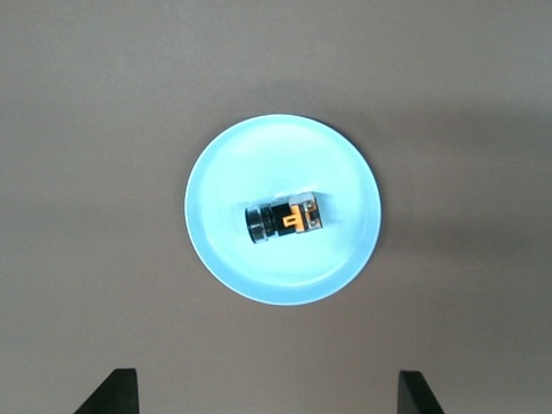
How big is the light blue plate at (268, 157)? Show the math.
Physical size ~ 18.5 cm
Opposite edges: (186, 209), (380, 209)
Size in the image = 380 - 186 = 194 px
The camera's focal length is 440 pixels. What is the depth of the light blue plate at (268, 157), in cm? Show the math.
Distance from the camera = focal length * physical size / size in the image = 440 * 18.5 / 194 = 42.0 cm
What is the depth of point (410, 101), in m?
0.39
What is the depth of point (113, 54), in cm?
40.5
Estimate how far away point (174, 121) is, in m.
0.42
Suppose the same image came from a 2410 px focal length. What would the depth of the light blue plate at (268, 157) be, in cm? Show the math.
Distance from the camera = focal length * physical size / size in the image = 2410 * 18.5 / 194 = 229.8 cm
